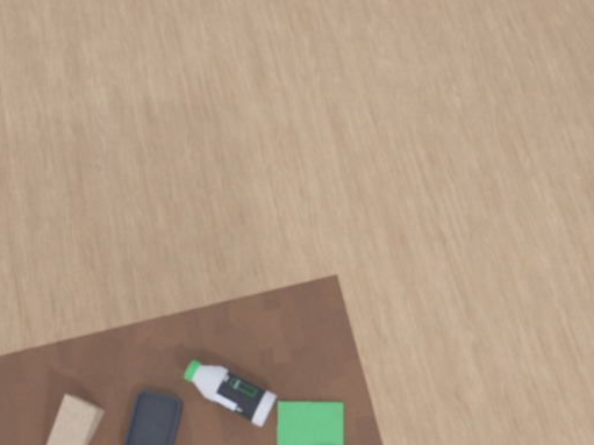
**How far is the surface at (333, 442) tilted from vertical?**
90 degrees

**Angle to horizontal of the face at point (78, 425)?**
26 degrees

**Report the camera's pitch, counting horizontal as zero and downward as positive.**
75 degrees

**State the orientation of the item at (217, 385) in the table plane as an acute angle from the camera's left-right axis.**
26 degrees

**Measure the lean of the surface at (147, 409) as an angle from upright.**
90 degrees

